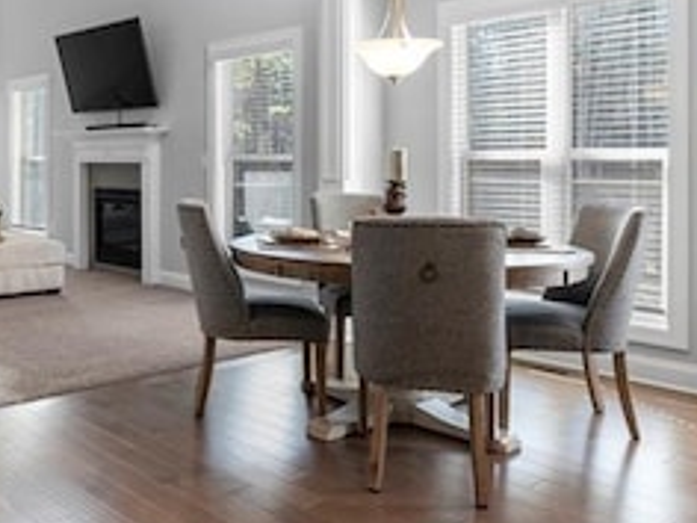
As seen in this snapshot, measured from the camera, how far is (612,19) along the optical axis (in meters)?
4.55

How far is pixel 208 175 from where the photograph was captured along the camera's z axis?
6695 mm

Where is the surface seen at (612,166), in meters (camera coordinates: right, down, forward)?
(1.26, -0.51, 4.62)

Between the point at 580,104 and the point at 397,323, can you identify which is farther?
the point at 580,104

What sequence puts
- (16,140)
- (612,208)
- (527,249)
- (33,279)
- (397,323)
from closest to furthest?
(397,323)
(527,249)
(612,208)
(33,279)
(16,140)

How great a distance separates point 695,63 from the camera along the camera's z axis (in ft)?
14.2

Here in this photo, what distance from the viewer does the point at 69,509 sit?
8.15 ft

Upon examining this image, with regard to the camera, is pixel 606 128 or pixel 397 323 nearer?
pixel 397 323

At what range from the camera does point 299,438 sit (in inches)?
132

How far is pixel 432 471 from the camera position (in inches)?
124

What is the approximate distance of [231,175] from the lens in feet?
21.7

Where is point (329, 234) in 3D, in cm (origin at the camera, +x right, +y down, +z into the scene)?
(-12, -12, 367)

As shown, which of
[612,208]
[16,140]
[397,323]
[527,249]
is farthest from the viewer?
[16,140]

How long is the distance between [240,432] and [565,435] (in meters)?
1.30

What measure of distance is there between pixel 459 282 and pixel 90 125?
585cm

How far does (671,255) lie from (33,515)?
3.32 m

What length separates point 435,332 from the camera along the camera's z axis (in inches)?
111

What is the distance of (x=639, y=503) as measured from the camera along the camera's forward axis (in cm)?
300

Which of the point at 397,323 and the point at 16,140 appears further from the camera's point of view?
the point at 16,140

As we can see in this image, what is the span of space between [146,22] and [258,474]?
525 centimetres

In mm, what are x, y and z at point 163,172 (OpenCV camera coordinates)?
(-1680, -797, 7097)

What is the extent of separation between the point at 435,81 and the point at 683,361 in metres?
1.98

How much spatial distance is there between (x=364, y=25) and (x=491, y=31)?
755 mm
